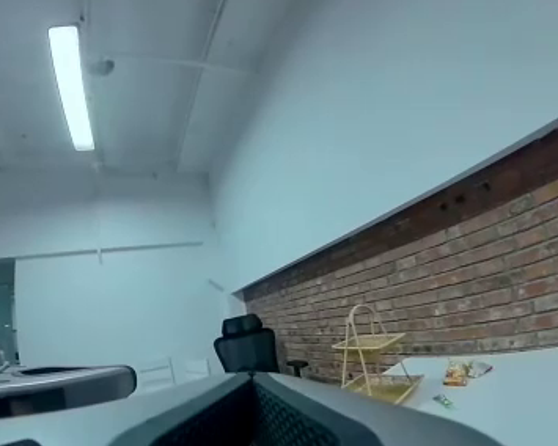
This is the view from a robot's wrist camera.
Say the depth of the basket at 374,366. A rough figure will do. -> 4 ft.
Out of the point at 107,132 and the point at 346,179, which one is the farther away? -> The point at 107,132, I'd say.
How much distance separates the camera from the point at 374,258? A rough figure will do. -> About 4 ft from the camera.
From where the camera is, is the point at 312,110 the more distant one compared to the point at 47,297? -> No.
